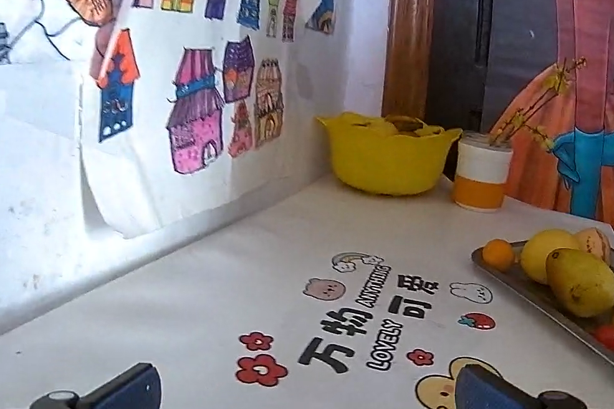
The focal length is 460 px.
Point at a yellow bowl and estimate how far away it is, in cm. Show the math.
Position in the image: (378, 159)
Opposite edges: (383, 193), (390, 117)
Size in the image = sqrt((390 - 383)^2 + (193 - 117)^2) = 76 px
True size: about 10.8 cm
Distance from the camera = focal length * true size / size in the image = 460 * 10.8 / 76 = 65.4 cm
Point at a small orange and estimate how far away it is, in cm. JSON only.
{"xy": [499, 255], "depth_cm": 42.4}
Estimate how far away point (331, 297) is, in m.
0.368
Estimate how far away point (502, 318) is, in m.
0.352
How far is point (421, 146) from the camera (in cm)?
59.3
